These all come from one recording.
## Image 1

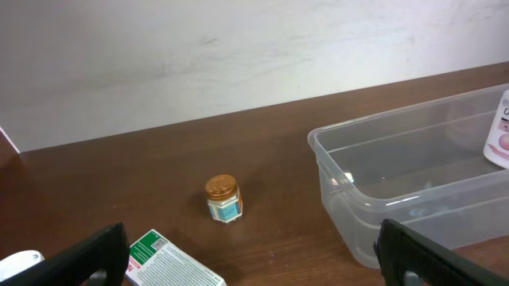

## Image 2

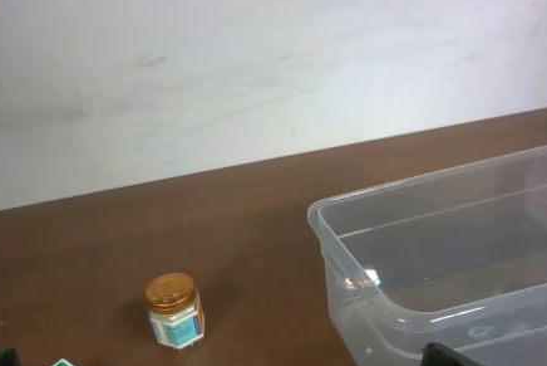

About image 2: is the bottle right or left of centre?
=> left
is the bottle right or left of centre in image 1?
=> right
